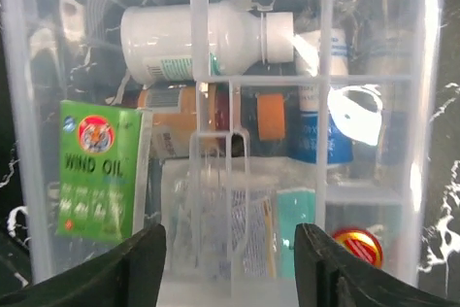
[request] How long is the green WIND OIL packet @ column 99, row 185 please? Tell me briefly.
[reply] Around 0.055 m, longest side.
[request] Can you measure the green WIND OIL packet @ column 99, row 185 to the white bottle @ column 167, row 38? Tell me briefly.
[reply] Roughly 0.110 m.
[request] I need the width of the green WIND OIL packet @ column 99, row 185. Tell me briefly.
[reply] Best guess: 0.031 m.
